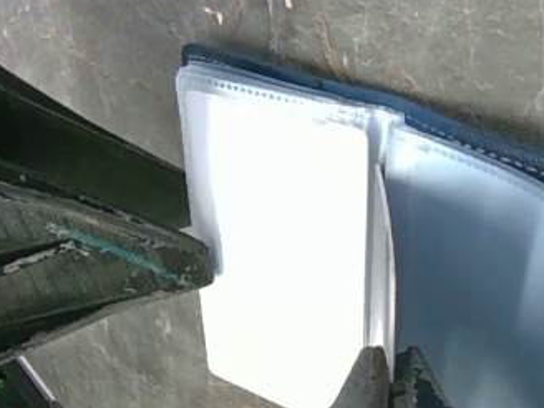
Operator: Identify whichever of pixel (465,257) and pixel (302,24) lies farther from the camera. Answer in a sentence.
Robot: Pixel (302,24) sits farther back.
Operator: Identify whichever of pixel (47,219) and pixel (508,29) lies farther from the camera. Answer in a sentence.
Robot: Pixel (47,219) sits farther back.
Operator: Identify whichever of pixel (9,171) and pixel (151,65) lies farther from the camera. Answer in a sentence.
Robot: Pixel (151,65) sits farther back.
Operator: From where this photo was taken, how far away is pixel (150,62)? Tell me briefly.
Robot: About 24.6 centimetres from the camera.
